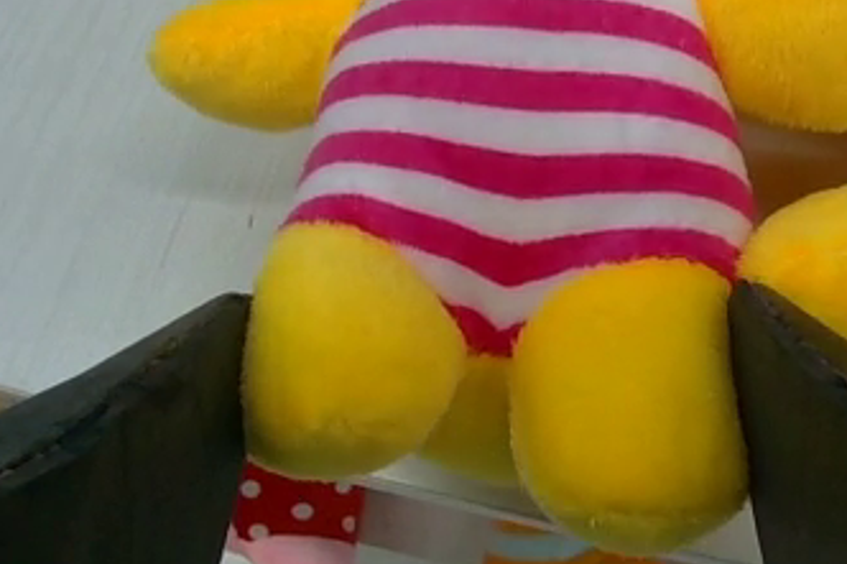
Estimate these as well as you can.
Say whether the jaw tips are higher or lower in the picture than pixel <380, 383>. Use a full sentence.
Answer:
The jaw tips are higher in the picture.
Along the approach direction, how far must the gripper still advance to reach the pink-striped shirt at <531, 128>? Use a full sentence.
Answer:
For the fingertips to be even with the pink-striped shirt at <531, 128>, the arm must advance 0.021 metres.
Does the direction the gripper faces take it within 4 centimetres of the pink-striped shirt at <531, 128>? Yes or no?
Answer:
yes
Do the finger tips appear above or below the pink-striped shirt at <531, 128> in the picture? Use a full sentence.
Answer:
The finger tips appear below the pink-striped shirt at <531, 128> in the picture.
